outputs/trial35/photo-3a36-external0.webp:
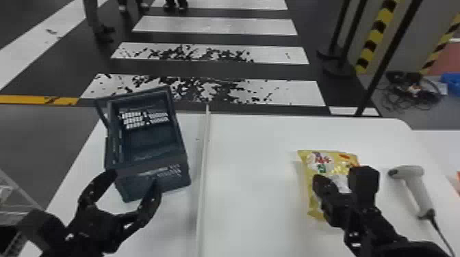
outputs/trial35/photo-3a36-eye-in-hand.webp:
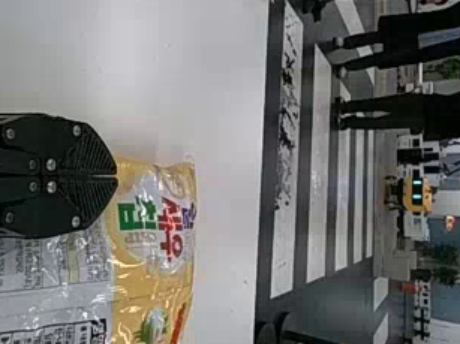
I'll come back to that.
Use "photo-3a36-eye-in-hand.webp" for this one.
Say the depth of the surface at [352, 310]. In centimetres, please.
435 cm.
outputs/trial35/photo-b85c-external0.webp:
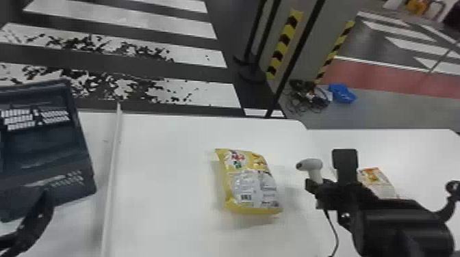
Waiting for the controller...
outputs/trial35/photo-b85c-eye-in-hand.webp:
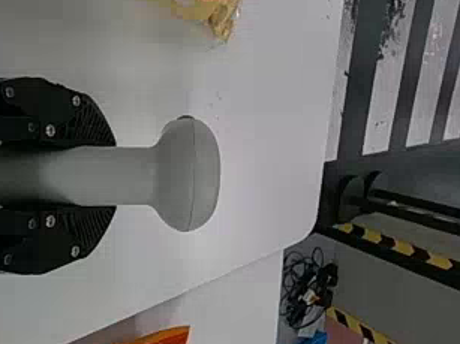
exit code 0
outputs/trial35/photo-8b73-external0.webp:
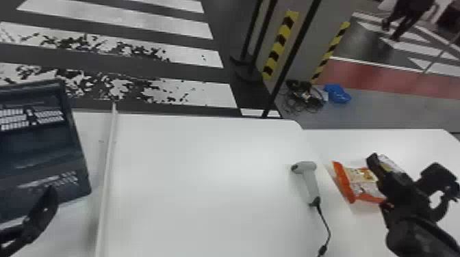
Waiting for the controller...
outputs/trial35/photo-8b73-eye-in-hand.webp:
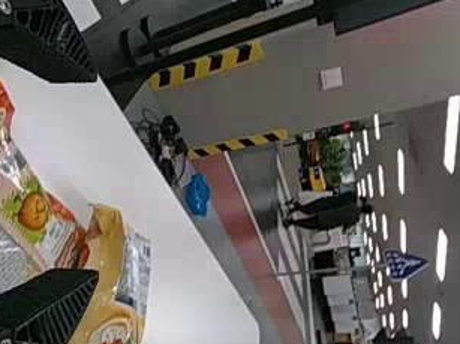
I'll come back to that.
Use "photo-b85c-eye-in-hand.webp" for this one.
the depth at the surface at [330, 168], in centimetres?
200 cm.
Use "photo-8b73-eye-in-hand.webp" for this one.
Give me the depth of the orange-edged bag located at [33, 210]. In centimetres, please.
29 cm.
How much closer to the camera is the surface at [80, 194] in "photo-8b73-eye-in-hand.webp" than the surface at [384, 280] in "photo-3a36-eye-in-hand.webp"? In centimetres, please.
631 cm.
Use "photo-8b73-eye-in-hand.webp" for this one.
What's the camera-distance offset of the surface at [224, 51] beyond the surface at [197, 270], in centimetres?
132 cm.
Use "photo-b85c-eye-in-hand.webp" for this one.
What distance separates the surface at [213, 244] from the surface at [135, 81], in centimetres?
20 cm.
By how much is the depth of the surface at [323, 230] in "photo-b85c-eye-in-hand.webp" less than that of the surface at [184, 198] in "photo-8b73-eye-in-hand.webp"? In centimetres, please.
88 cm.
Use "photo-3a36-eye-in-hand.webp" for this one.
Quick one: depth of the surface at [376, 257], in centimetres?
582 cm.
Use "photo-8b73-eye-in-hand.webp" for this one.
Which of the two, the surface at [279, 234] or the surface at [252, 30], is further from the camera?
The surface at [279, 234].
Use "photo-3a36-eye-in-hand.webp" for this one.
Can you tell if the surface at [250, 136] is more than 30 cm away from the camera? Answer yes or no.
Yes.
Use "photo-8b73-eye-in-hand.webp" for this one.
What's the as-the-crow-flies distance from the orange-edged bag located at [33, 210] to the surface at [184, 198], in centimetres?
205 cm.
